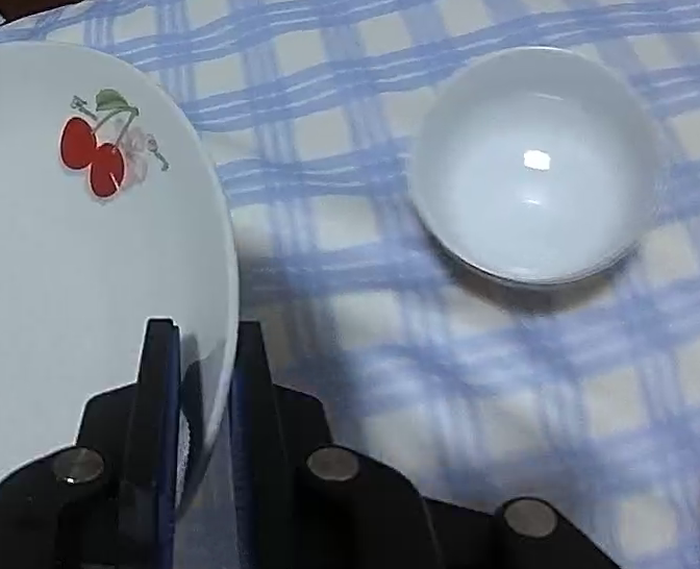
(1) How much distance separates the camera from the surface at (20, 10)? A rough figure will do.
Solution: Close to 40 inches.
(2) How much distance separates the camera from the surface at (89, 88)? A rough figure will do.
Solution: Close to 6 inches.
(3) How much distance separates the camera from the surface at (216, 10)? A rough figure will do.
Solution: Close to 15 inches.
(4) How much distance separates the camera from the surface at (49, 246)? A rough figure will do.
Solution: Close to 6 inches.
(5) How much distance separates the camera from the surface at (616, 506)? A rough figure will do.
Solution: Close to 10 inches.
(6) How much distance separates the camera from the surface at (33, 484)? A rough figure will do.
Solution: Close to 3 inches.
